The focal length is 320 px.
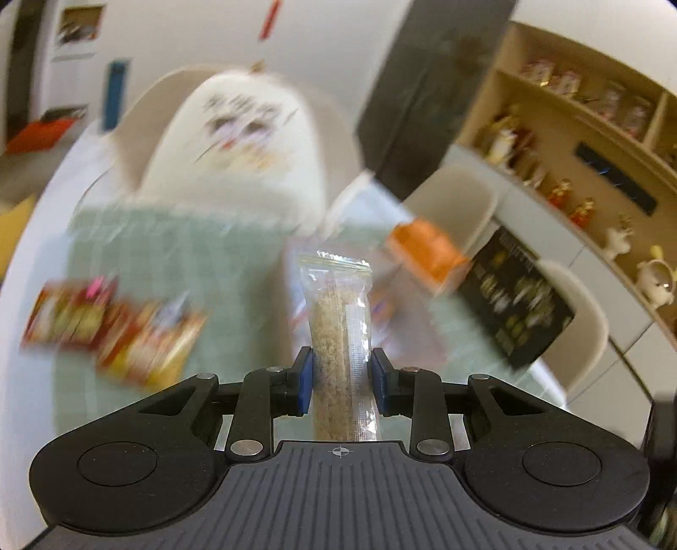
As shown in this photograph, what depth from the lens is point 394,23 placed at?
1589 millimetres

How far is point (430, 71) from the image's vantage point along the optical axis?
1504 millimetres

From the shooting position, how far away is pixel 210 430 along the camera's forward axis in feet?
0.248

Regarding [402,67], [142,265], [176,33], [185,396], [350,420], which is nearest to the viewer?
[185,396]

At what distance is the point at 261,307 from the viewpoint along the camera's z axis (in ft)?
1.351

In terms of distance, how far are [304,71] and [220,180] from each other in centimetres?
160.5

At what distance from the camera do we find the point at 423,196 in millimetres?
1445

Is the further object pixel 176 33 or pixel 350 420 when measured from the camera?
pixel 176 33

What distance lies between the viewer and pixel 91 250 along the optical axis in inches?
14.10

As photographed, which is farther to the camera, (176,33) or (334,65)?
(334,65)

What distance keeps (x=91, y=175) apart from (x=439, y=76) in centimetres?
174.3

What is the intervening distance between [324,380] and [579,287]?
0.862 m

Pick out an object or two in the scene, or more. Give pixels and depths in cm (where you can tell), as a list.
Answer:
- clear-wrapped tan snack bar [339, 322]
- green checked tablecloth [169, 262]: 40.5 cm

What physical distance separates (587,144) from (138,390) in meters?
1.757

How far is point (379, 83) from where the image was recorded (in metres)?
1.840

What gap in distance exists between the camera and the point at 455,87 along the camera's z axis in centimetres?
140.4

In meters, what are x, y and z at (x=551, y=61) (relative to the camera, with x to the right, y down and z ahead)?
(1.094, -1.126, 1.062)

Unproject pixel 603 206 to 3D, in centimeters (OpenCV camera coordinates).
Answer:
(119.4, -33.0, 103.5)
